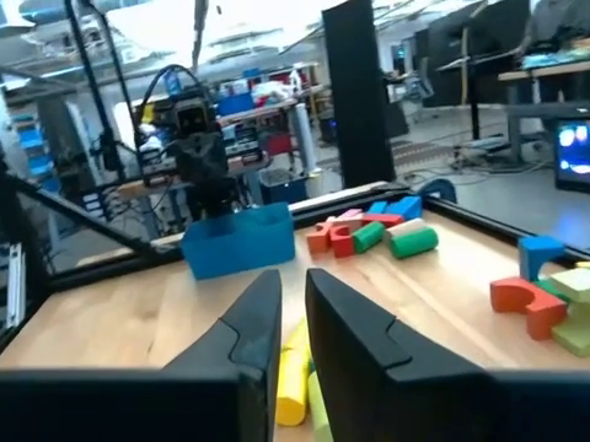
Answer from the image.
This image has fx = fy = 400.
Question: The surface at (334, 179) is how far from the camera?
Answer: 4.54 metres

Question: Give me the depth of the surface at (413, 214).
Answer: 0.68 metres

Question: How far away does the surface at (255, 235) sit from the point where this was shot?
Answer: 0.62 metres

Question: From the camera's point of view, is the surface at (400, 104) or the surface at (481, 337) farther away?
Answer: The surface at (400, 104)

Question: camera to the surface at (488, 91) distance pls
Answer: 3.95 metres

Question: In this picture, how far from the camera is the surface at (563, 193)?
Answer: 2.93 metres

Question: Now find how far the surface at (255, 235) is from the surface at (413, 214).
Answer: 0.27 metres

